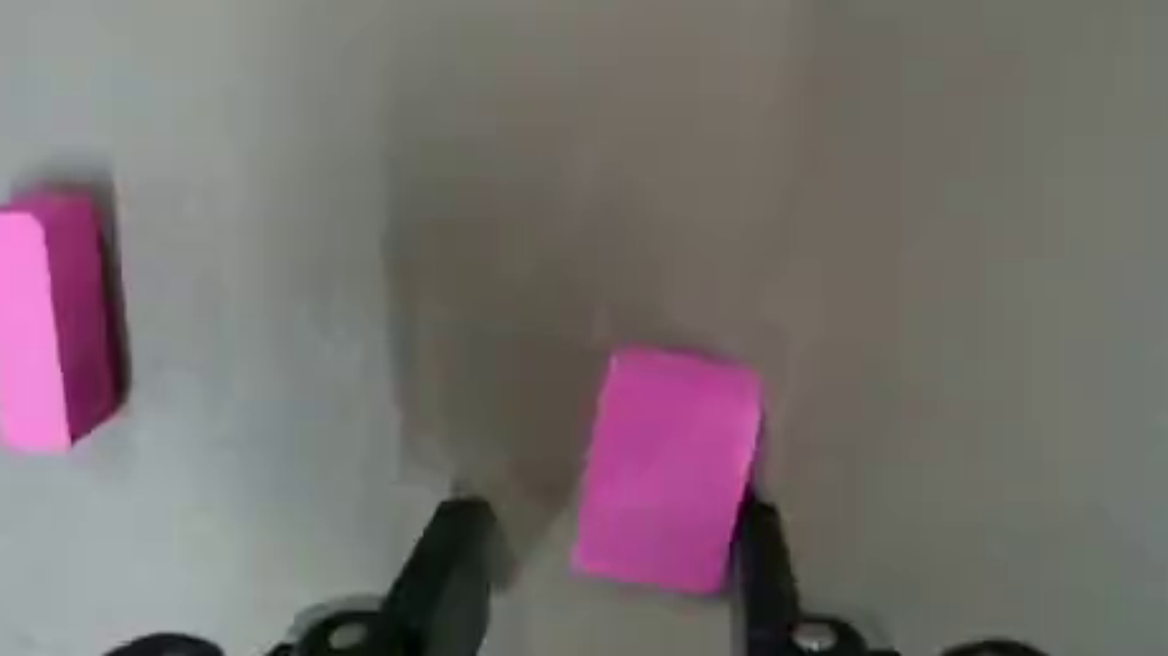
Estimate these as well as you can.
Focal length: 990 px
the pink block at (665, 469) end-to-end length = 0.03 m
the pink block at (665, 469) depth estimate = 0.14 m
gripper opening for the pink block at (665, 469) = 0.02 m
